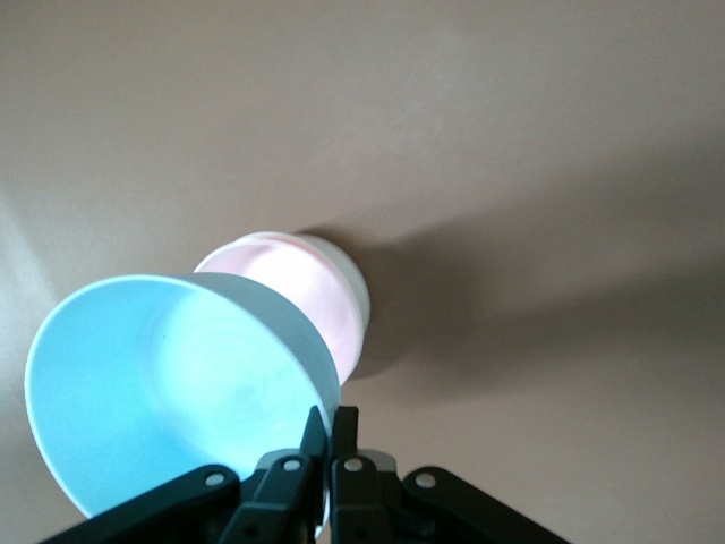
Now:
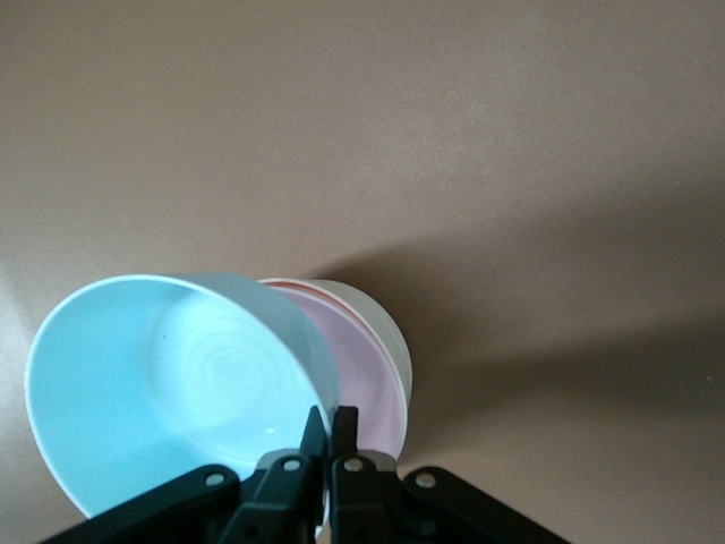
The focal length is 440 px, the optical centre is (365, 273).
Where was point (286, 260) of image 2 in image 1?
[266, 224]
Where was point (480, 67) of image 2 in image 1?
[410, 81]
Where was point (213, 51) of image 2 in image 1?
[203, 54]
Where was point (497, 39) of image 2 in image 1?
[421, 60]
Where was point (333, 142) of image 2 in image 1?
[302, 132]
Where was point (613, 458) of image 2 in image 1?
[502, 365]
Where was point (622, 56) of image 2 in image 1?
[505, 79]
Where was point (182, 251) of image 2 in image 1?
[182, 216]
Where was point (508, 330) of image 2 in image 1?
[431, 276]
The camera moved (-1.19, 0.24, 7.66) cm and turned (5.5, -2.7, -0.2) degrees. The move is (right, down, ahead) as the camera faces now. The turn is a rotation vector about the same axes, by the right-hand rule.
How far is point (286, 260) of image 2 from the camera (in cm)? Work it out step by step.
Match in image 1: (266, 224)
Lens distortion: small
Corrected for the turn = (266, 224) rotated by (-5.5, 2.7, 0.2) degrees = (288, 266)
Parallax in y = 266 − 260 = 6 px, too small to triangulate
Depth by eye ≈ 25.7 cm
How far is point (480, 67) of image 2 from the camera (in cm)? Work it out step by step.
Match in image 1: (410, 81)
Lens distortion: small
Corrected for the turn = (410, 81) rotated by (-5.5, 2.7, 0.2) degrees = (430, 129)
Parallax in y = 129 − 67 = 62 px
Pixels from centre = 129 − 273 = -144 px
Depth = (focal length × move down − pixels from centre × move ahead) / parallax = (440 × 0.24 − (-144) × 7.66) / 62 = (105.6 − (-1103.04)) / 62 = 1208.64 / 62 = 19.5 cm
